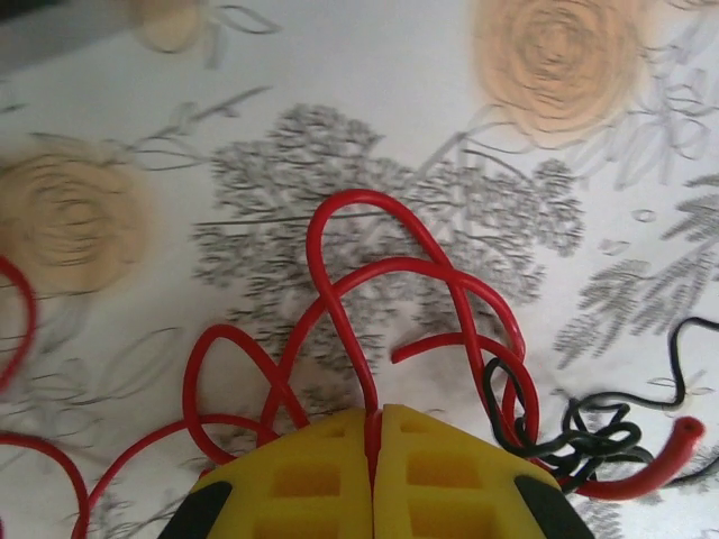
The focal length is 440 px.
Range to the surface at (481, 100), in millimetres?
around 91mm
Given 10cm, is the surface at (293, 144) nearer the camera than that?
yep
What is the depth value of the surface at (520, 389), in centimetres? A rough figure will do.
around 10cm
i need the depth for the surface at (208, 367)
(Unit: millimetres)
around 93mm
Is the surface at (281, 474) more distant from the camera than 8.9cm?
nope
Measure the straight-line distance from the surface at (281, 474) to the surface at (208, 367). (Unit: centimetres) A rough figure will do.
around 3cm
